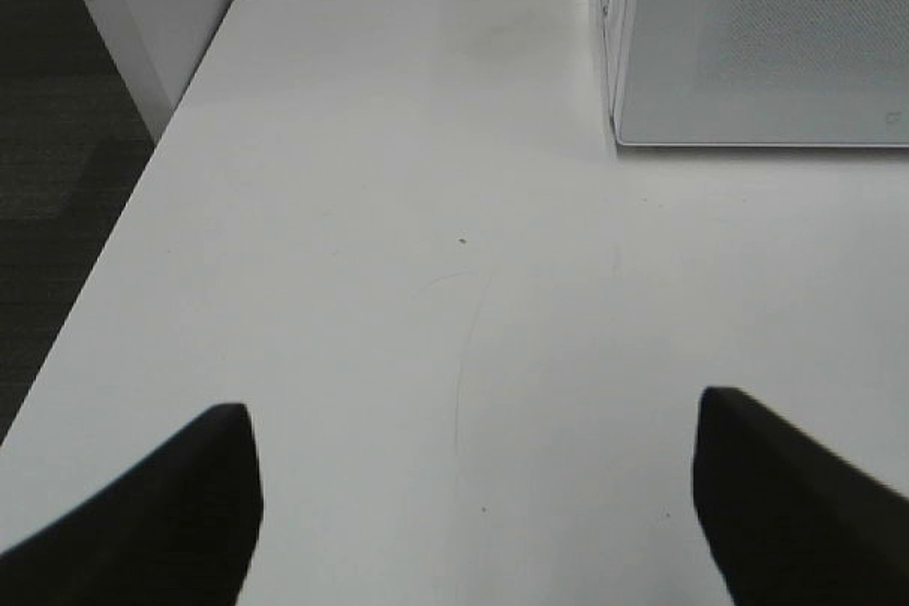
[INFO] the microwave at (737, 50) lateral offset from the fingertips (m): 0.17 to the right
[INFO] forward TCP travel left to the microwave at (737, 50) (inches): 15
